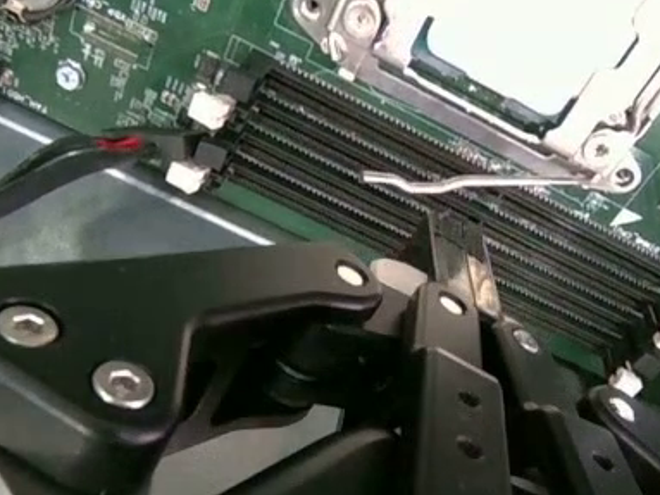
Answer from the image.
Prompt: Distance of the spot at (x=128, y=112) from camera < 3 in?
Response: no

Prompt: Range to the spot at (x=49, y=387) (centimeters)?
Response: 7

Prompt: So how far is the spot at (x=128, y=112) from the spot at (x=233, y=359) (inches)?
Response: 5

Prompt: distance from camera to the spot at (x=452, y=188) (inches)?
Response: 7

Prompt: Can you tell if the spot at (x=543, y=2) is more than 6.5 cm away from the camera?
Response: yes

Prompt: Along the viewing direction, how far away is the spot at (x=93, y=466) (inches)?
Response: 3

